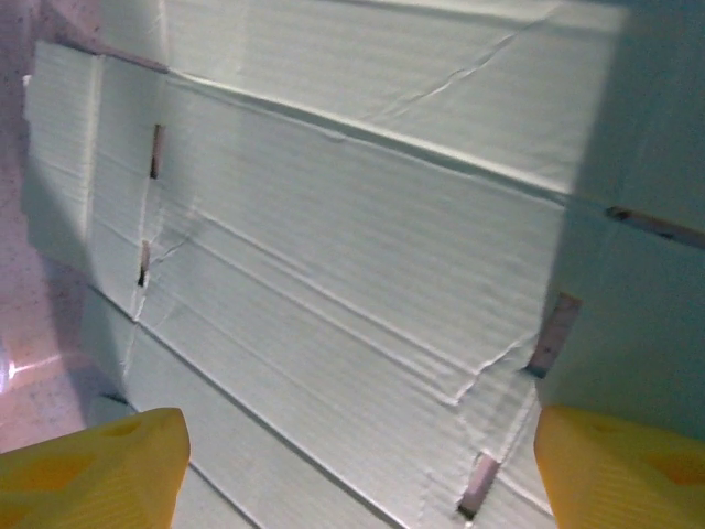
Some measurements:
**Question:** Which is at a greater distance from the camera, point x=509, y=130 or point x=131, y=309? Format: JSON
**Answer:** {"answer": "point x=131, y=309"}

**Question:** What is the depth value of point x=356, y=92? Measure in cm. Round it. Format: JSON
**Answer:** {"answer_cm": 11}

**Question:** What's the depth to point x=445, y=68? Measure in cm. Round it. Format: JSON
**Answer:** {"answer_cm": 10}

**Question:** Taking depth into account, what's the distance between point x=641, y=330 and point x=509, y=130? Measure in cm. Round it. Format: JSON
**Answer:** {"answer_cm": 5}

